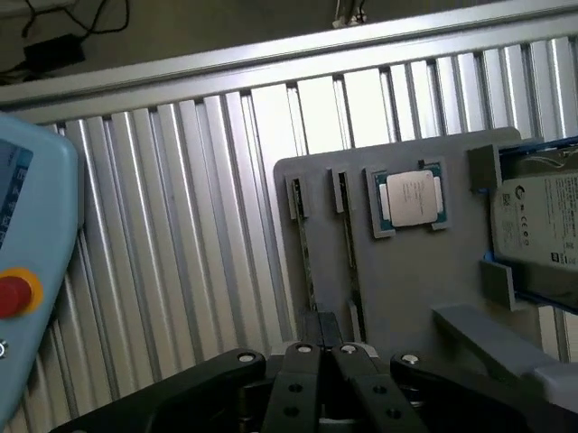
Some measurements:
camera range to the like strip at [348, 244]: 28.9cm
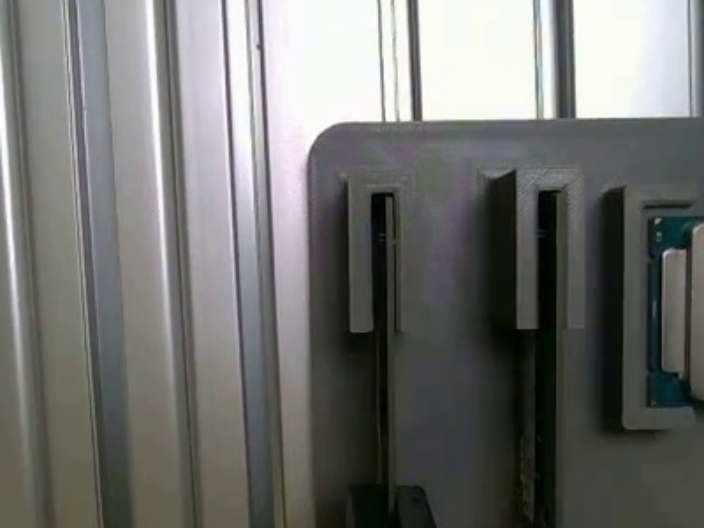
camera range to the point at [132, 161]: 17.9cm
